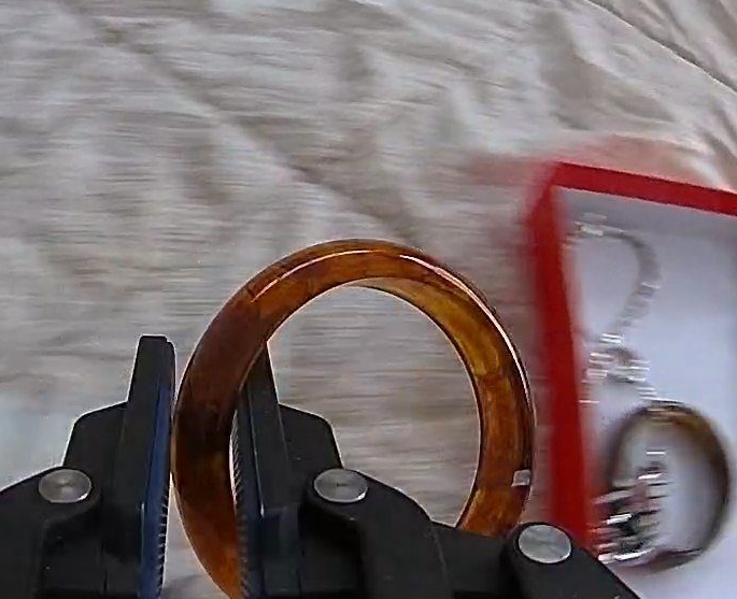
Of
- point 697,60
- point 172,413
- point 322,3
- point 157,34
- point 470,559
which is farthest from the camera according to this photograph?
point 697,60

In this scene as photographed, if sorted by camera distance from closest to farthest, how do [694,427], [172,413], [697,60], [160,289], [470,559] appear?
[470,559] < [172,413] < [160,289] < [694,427] < [697,60]

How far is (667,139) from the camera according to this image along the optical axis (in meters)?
0.353

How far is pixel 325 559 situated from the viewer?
76 millimetres

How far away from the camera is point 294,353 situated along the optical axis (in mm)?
260

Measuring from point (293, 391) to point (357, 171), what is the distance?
112mm

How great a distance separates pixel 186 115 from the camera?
307 mm

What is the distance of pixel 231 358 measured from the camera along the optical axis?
0.108 meters

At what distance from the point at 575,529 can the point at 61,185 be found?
0.260 meters

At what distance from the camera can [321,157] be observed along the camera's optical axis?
30.9 cm

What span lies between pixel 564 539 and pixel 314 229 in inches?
8.75

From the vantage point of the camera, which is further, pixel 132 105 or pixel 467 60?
pixel 467 60

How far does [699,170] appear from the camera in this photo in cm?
35.8

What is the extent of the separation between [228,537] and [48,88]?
11.01 inches

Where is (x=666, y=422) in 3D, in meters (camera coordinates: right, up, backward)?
(0.140, -0.060, -0.283)

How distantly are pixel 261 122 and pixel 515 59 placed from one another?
17.7 cm

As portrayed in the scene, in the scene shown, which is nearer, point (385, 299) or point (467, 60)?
point (385, 299)

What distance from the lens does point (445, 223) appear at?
0.303 meters

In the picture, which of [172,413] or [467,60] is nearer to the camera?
[172,413]

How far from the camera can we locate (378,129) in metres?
0.324

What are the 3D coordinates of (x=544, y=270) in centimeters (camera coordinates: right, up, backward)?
(8.0, 1.1, -29.4)

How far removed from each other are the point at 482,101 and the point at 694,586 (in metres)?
0.273

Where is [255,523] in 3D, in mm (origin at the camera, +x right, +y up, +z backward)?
(-13, -28, -78)
